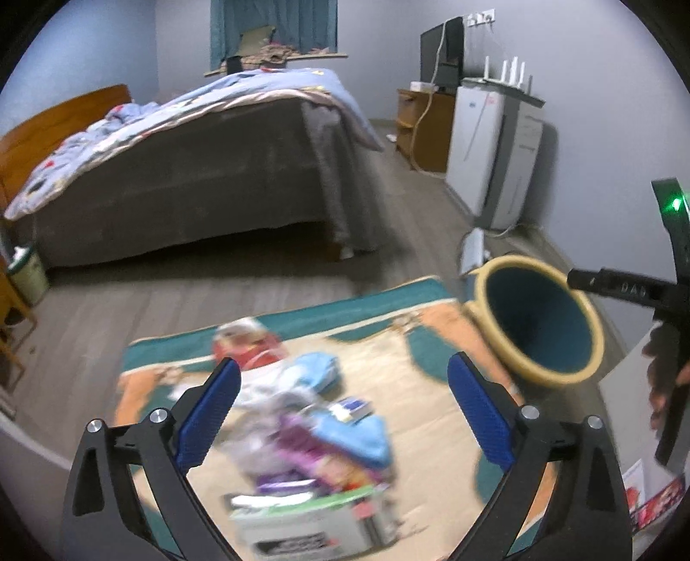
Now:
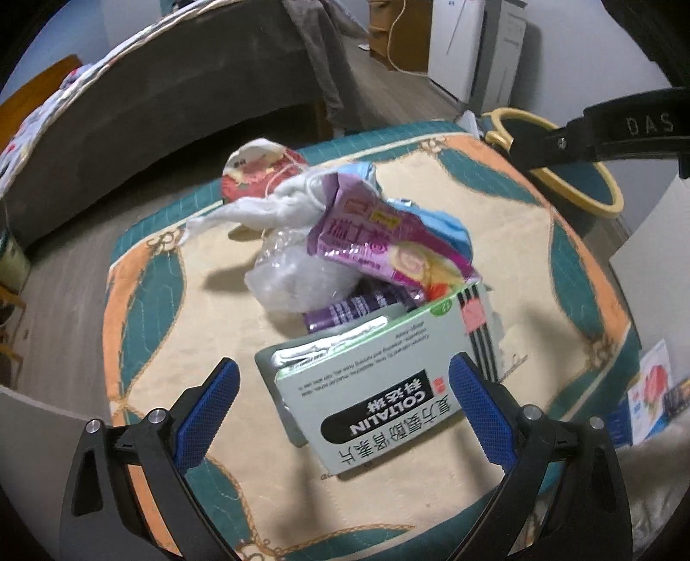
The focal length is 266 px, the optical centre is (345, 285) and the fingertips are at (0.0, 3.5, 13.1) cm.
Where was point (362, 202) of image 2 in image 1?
[302, 431]
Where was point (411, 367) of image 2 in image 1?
[315, 529]
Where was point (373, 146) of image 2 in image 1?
[348, 322]
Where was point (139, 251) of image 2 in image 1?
[147, 374]
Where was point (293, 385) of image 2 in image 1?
[239, 523]
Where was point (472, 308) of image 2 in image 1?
[364, 506]
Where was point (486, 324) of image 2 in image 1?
[374, 515]
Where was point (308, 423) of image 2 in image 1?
[249, 540]
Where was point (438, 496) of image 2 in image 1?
out of view
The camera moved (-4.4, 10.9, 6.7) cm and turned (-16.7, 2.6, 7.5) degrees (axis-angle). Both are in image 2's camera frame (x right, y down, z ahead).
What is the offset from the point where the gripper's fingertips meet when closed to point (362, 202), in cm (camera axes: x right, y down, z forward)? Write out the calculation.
Match in image 1: (302, 431)
Lens distortion: too large to triangulate
Depth by eye ≈ 14.6 cm
Right of the camera = (x − centre x) × depth ÷ focal length = (362 − 345) × 14.6 ÷ 266 = 0.9 cm
Down from the camera = (y − centre y) × depth ÷ focal length = (202 − 285) × 14.6 ÷ 266 = -4.6 cm
From the fingertips = (right, down, depth) − fingertips = (0.9, -4.6, 14.6) − (0.0, 3.5, 13.1) = (0.9, -8.1, 1.5) cm
Is that point where the fingertips would close? no
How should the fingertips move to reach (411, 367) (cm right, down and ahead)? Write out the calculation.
Match in image 1: (315, 529)
Lens distortion: large, but it has little effect on this depth
Without the rotation = (315, 529) rotated by (16.7, -2.6, -7.5) degrees = (331, 416)
Parallax in x = 331 − 411 = -80 px
Pixels from centre = 331 − 345 = -14 px
Depth = (focal length × move right − pixels from centre × move ahead) ÷ parallax = (266 × (-4.4) − (-14) × 6.7) ÷ (-80) = (-1170.4 − (-93.8)) ÷ (-80) = -1076.6 ÷ (-80) = 13.5 cm
Right of the camera ≈ 3.5 cm
Down from the camera ≈ 4.4 cm
From the fingertips = (right, down, depth) − fingertips = (3.5, 4.4, 13.5) − (0.0, 3.5, 13.1) = (3.5, 0.9, 0.4) cm
Is that point where the fingertips would close? maybe
